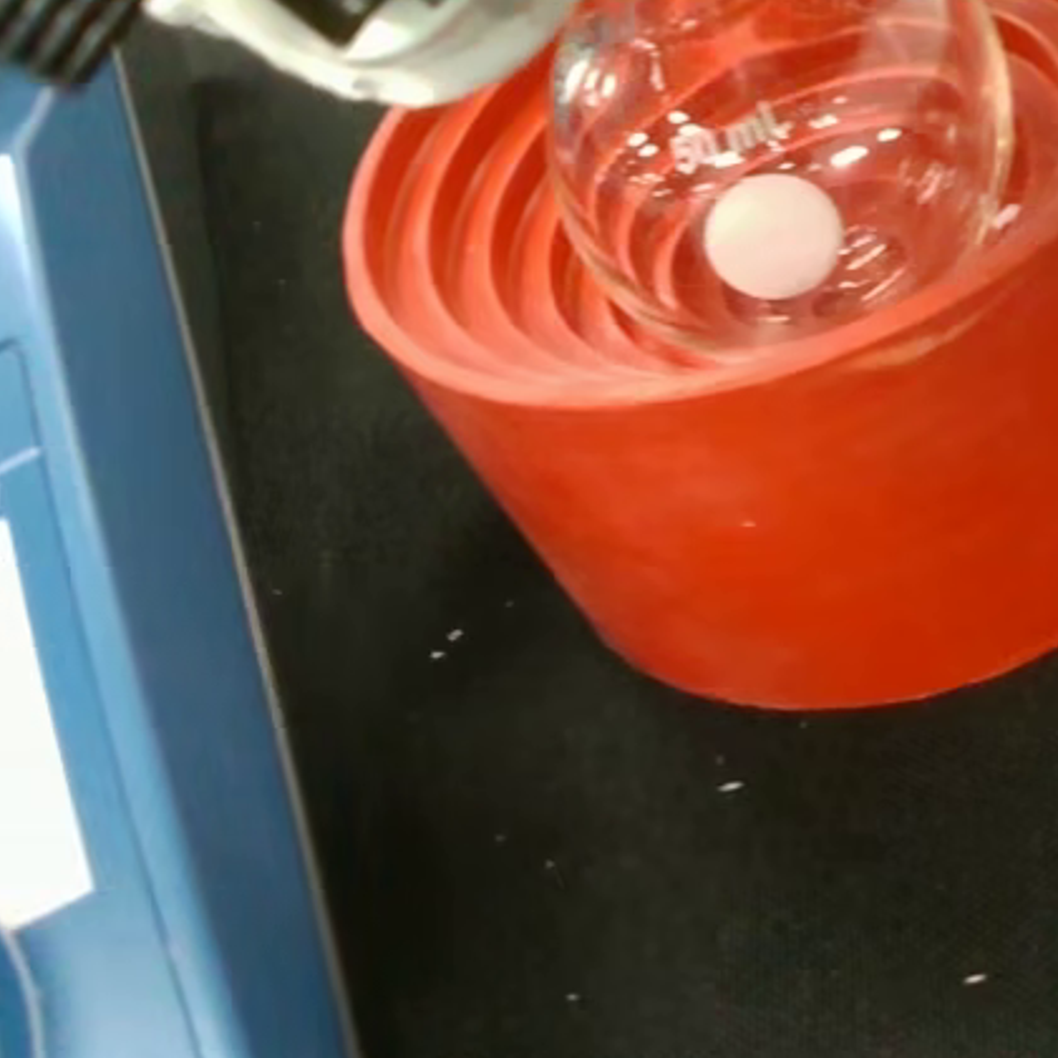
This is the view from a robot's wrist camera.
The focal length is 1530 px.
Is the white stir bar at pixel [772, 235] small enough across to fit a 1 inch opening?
Yes.
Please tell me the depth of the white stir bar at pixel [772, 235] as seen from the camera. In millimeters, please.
That's 146 millimeters.
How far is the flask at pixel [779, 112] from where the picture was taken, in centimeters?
That's 15 centimeters.
